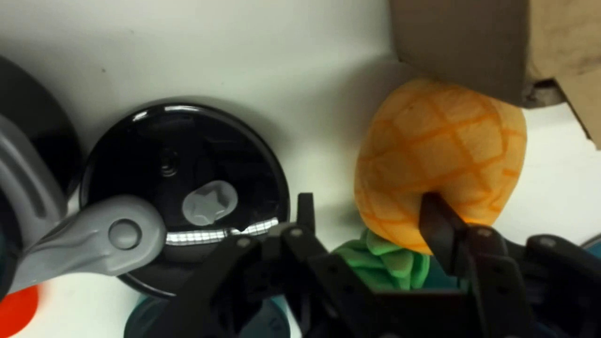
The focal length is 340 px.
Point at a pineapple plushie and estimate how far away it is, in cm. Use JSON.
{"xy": [436, 150], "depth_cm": 15.0}
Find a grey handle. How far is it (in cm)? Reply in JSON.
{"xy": [96, 246], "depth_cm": 19.0}
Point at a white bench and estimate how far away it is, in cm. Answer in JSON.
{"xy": [291, 52], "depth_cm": 18.6}
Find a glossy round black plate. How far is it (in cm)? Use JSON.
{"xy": [206, 150], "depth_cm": 19.1}
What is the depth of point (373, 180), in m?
0.167
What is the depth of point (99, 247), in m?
0.190
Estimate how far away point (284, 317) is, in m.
0.236
